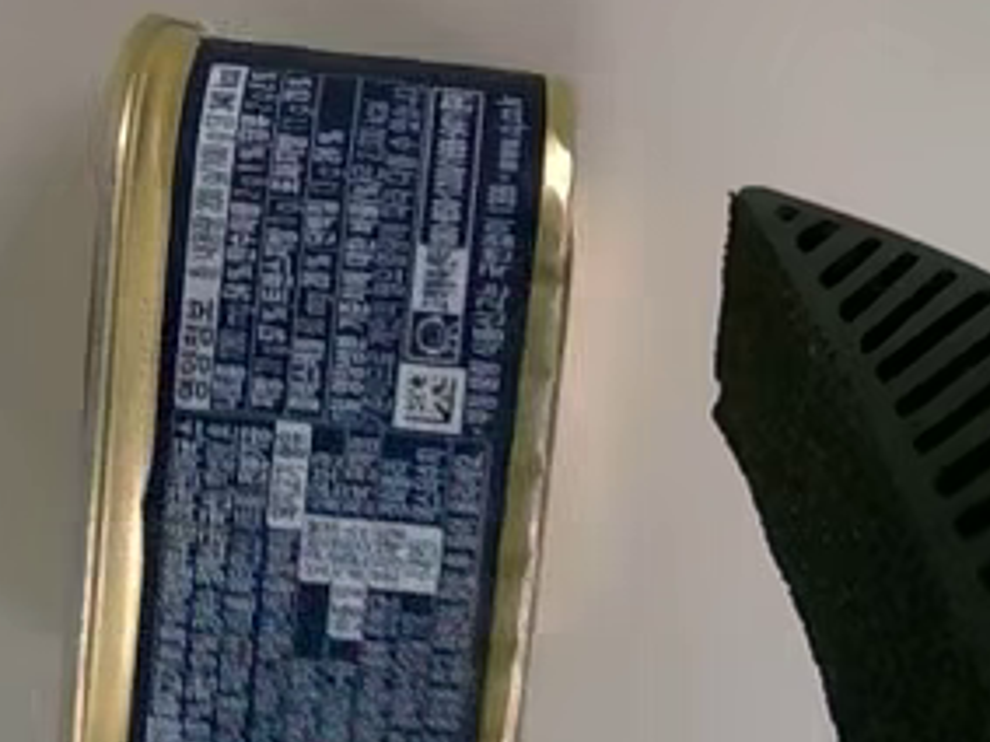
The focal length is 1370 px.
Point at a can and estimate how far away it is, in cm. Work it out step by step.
Location: (355, 449)
Edges: (92, 432), (548, 472)
Span in pixels = √((548 - 92)² + (472 - 432)²) = 458 px
True span ≈ 5.0 cm
Distance = focal length × true span / span in pixels = 1370 × 5.0 / 458 = 15.0 cm
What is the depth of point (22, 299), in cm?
20.0
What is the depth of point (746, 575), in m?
0.198
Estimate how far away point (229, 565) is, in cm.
14.9
